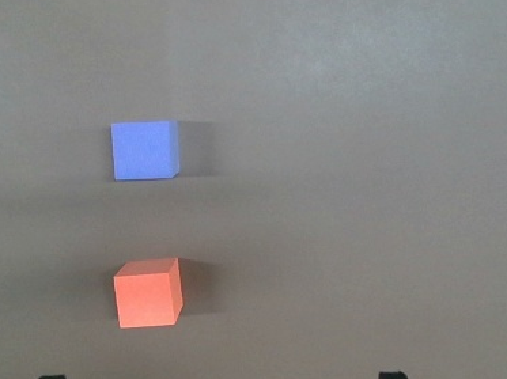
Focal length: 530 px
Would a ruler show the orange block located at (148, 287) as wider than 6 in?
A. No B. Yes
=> A
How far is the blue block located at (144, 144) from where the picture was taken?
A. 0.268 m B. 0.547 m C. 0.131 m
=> B
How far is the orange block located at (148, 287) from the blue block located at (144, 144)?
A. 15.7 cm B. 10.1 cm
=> A
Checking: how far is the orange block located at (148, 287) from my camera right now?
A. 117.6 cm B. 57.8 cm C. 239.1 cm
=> B
